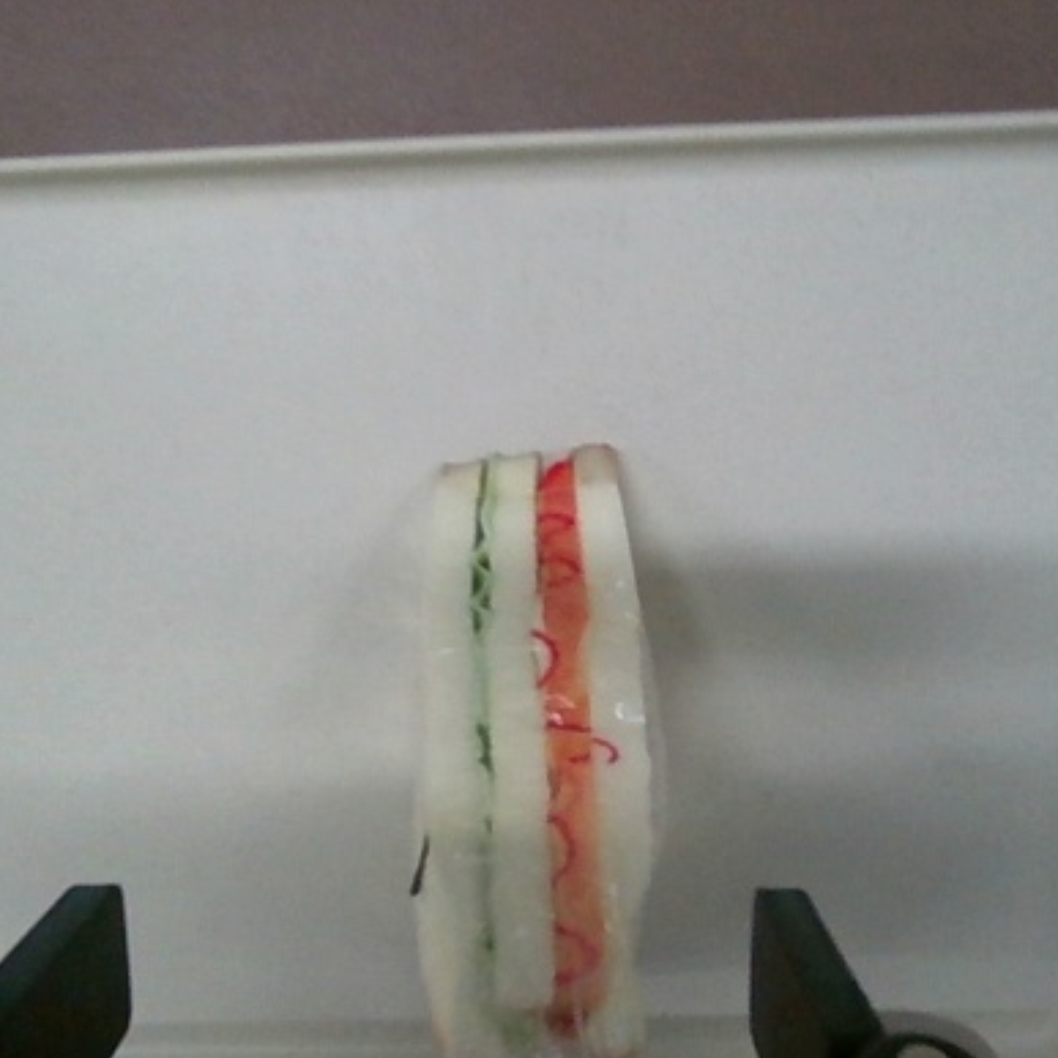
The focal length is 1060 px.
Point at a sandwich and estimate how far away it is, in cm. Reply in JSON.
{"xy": [537, 796], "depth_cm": 22.0}
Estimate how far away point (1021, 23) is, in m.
0.26
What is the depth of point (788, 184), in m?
0.27
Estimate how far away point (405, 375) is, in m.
0.28
